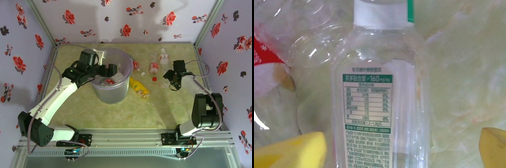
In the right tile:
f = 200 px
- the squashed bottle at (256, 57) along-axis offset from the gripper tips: 2.7 inches
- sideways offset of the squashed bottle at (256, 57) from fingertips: 4.4 inches left
